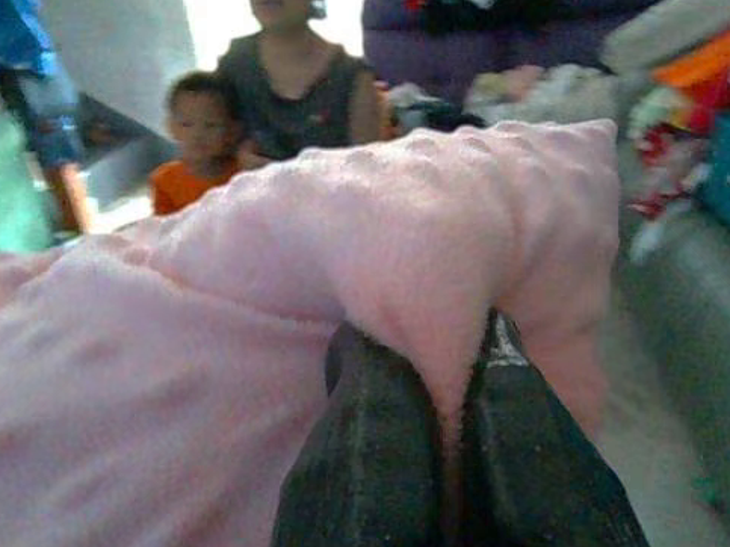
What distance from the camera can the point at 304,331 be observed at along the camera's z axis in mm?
108

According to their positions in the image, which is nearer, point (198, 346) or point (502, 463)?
point (502, 463)

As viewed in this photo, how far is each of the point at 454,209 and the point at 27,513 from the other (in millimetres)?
78

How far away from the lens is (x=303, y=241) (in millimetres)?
102

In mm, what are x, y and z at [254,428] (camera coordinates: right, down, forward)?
(-18, 25, 99)

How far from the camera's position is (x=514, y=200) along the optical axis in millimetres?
119

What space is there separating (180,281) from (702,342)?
105.3 centimetres

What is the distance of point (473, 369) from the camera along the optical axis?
74 millimetres

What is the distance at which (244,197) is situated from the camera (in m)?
0.119

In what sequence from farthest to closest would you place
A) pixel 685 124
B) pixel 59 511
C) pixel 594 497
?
1. pixel 685 124
2. pixel 59 511
3. pixel 594 497

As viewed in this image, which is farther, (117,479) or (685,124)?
(685,124)

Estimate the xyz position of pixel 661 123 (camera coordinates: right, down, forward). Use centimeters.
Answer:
(62.6, -31.7, 129.1)

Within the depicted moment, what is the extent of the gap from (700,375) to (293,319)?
3.481ft

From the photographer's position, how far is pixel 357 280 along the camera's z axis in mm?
85

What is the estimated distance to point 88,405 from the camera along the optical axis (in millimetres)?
104

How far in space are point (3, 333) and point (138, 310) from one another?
0.034m

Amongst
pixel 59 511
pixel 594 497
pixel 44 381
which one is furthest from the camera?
pixel 44 381

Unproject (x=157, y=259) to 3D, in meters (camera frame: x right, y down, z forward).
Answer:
(-0.044, -0.003, 0.130)

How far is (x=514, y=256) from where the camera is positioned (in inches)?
4.21

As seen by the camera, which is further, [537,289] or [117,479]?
[537,289]

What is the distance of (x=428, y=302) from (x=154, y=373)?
5.5 cm

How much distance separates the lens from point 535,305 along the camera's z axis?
0.387 feet
